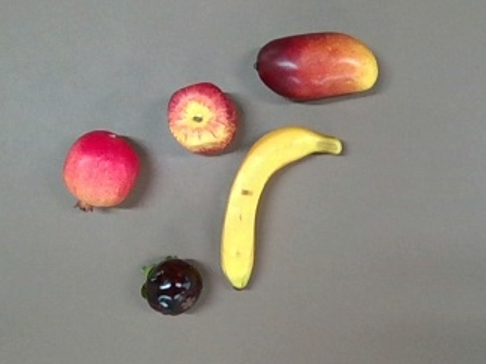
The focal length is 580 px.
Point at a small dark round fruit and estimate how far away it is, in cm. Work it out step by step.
Pixel: (173, 285)
Opposite edges: (162, 313), (184, 259)
Span in the image = √((184 − 162)² + (313 − 259)²) = 58 px
Real span ≈ 6.1 cm
Distance from the camera = focal length × real span ÷ span in the image = 580 × 6.1 ÷ 58 = 61.0 cm
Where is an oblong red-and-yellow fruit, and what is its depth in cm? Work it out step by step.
Pixel: (317, 66)
Opposite edges: (259, 74), (375, 58)
Span in the image = √((375 − 259)² + (74 − 58)²) = 117 px
Real span ≈ 11.7 cm
Distance from the camera = focal length × real span ÷ span in the image = 580 × 11.7 ÷ 117 = 58.0 cm
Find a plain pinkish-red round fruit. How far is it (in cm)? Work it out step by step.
Pixel: (101, 170)
Opposite edges: (83, 204), (118, 134)
Span in the image = √((118 − 83)² + (204 − 134)²) = 78 px
Real span ≈ 8.0 cm
Distance from the camera = focal length × real span ÷ span in the image = 580 × 8.0 ÷ 78 = 59.5 cm
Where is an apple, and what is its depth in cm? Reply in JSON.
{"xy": [201, 119], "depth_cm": 57.4}
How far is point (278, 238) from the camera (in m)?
0.643
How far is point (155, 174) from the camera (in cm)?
64.5
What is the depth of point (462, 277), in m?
0.633
